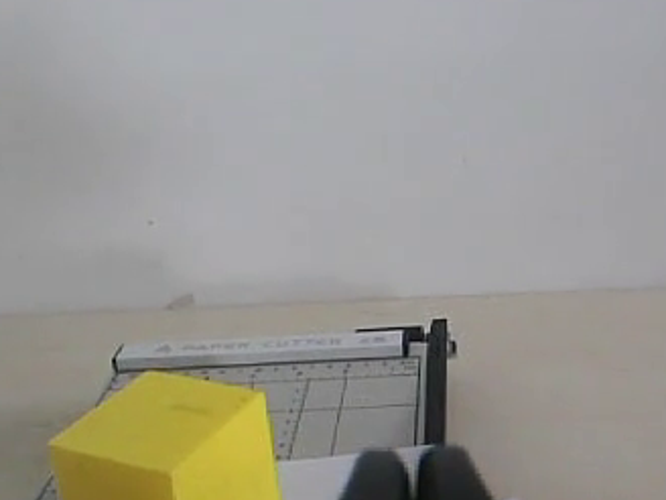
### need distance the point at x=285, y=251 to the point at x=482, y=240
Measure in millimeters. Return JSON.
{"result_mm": 138}

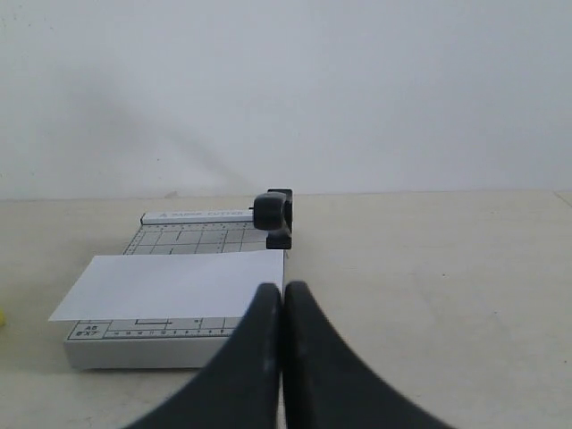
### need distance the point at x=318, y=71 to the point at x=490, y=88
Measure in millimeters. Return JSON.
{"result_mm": 236}

